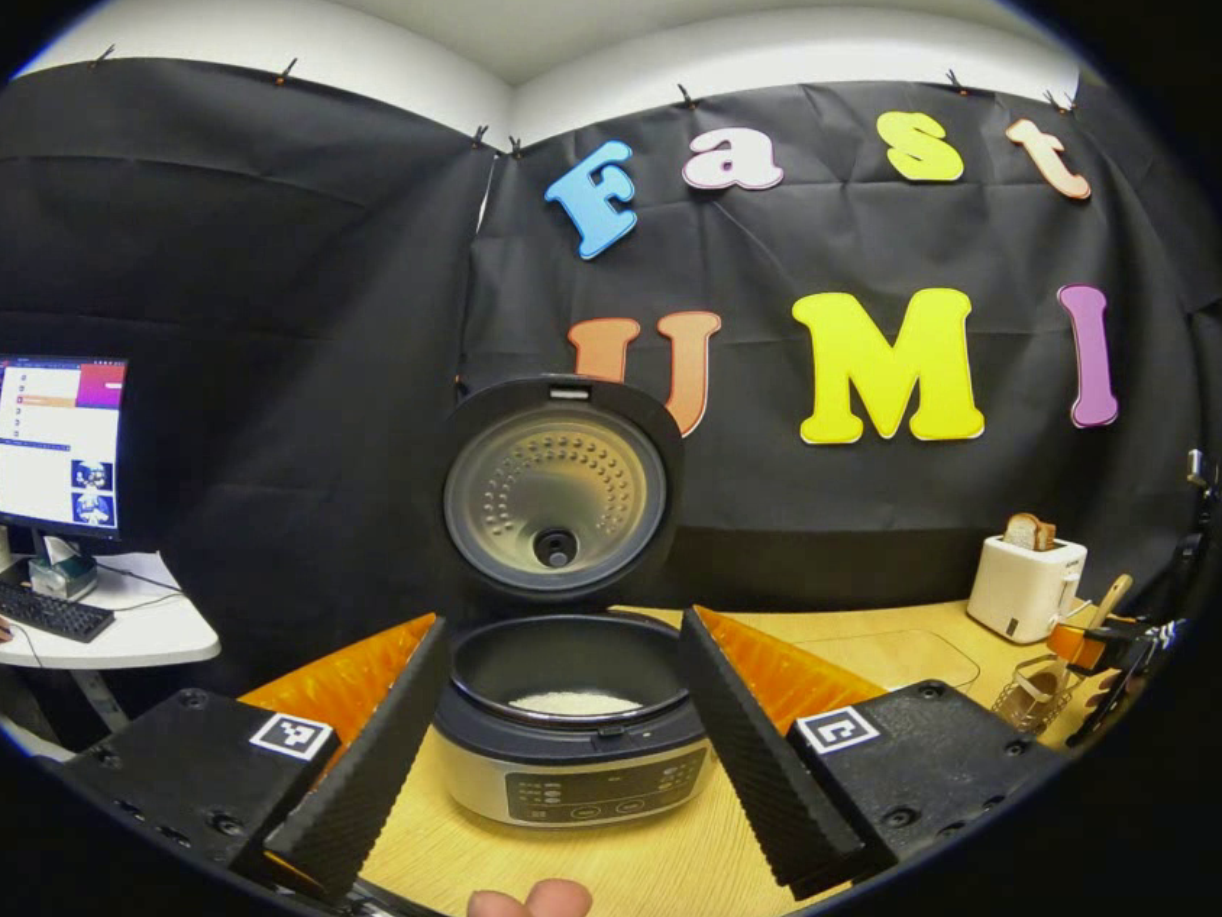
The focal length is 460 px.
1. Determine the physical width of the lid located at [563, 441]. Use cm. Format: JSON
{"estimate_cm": 19.3}
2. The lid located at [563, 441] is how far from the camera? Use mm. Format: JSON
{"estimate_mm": 357}
